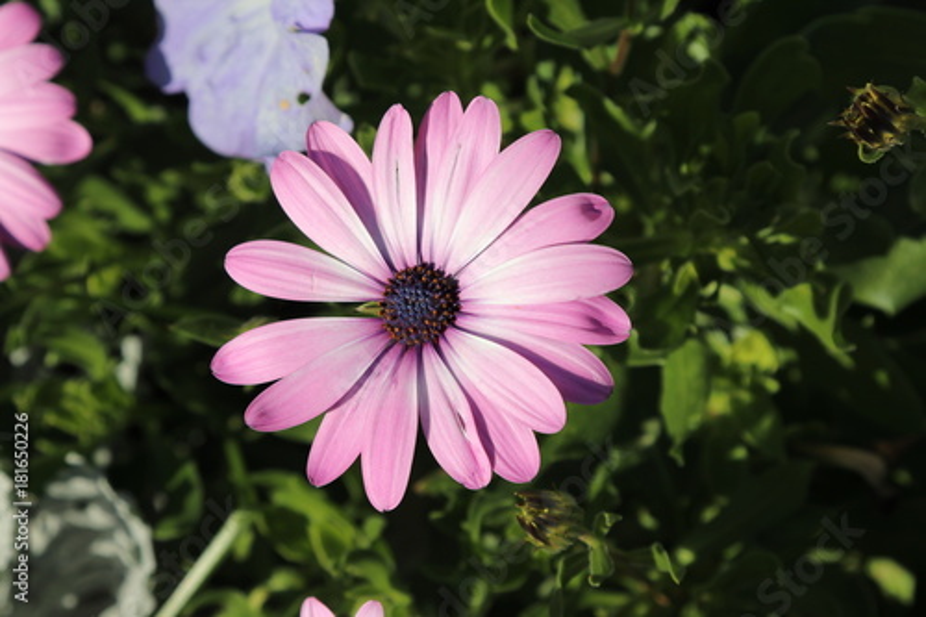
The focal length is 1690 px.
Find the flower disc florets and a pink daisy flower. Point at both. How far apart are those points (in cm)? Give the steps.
Flower disc florets: pixel (419, 304), depth ≈ 27.3 cm
Pink daisy flower: pixel (430, 301), depth ≈ 27.3 cm
Gap in the image plane ≈ 0.2 cm
Depth gap = 27.3 - 27.3 = 0.0 cm
Total distance = sqrt(gap in the image plane^2 + depth gap^2) = sqrt(0.2^2 + 0.0^2) = 0.2 cm
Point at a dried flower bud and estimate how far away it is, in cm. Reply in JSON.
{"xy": [549, 517], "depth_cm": 26.2}
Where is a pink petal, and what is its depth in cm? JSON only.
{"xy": [286, 347], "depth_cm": 26.4}
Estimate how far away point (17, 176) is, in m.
0.29
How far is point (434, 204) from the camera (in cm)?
26.6
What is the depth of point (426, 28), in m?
0.30
